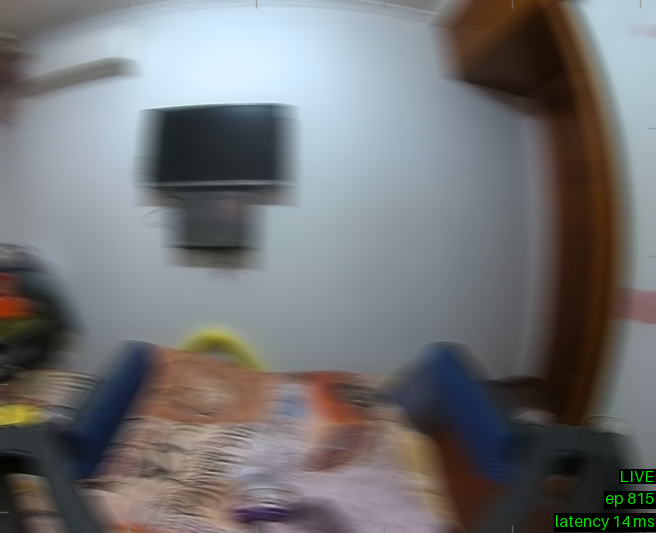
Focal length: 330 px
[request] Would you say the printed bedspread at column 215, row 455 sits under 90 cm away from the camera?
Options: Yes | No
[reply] Yes
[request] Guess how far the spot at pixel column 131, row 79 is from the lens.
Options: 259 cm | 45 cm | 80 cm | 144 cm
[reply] 144 cm
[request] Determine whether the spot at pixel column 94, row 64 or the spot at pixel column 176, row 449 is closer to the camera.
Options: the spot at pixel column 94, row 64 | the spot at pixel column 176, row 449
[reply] the spot at pixel column 176, row 449
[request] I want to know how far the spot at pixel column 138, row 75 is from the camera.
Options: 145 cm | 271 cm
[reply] 145 cm
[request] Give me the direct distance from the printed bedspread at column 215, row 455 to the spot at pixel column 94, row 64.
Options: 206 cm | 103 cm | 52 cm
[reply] 206 cm
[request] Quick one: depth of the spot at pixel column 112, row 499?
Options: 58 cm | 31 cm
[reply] 31 cm
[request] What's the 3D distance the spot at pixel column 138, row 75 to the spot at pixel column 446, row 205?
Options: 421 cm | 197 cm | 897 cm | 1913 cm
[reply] 197 cm
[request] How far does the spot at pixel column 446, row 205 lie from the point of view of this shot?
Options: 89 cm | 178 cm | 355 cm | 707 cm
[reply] 178 cm
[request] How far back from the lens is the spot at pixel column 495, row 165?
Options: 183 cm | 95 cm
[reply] 183 cm
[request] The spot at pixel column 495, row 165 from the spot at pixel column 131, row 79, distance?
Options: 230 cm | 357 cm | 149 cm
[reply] 230 cm
